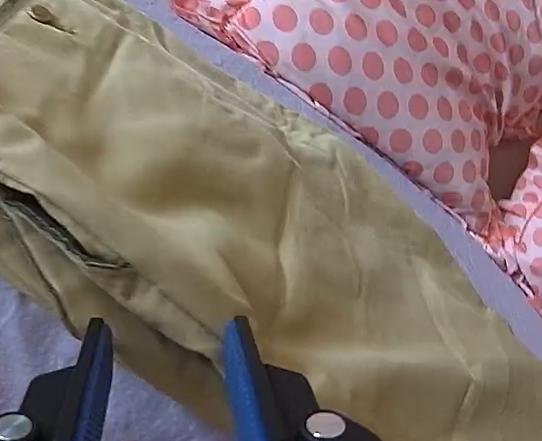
Of the two, the spot at column 381, row 90 and the spot at column 295, row 247, which one is farther back?
the spot at column 381, row 90

Distance of the spot at column 230, row 64 from the lens?
approximately 44.1 cm

What's the distance between the spot at column 11, row 280 and the spot at column 290, row 337?
approximately 10.7 cm

What is the depth value of the spot at column 290, row 337?
approximately 19.0 cm

What is the distance between the spot at column 295, row 247 and the spot at column 381, row 90, measured point to point?
approximately 34.3 cm

I want to know how far the spot at column 11, row 280 is from the camera.
approximately 12.3 cm

